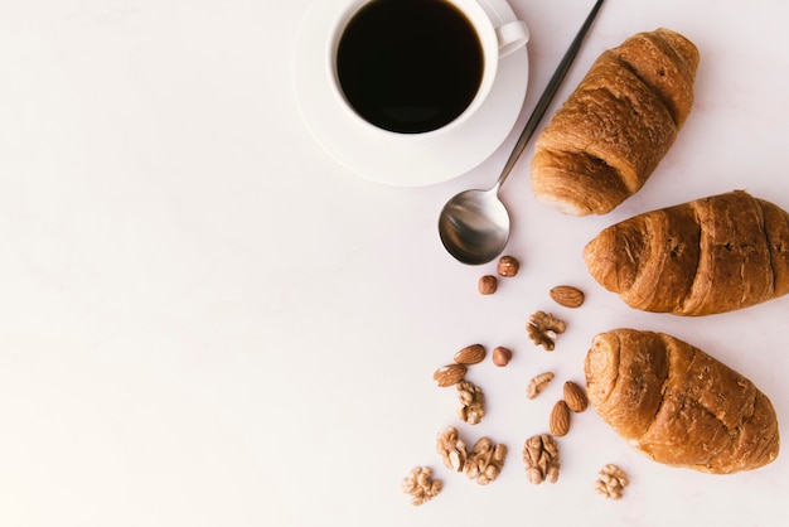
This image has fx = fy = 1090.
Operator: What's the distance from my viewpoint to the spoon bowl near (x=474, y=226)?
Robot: Approx. 0.655 metres.
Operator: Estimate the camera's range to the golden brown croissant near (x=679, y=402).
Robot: Approx. 0.618 metres.
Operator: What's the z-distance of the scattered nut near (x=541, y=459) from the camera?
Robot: Approx. 0.653 metres.
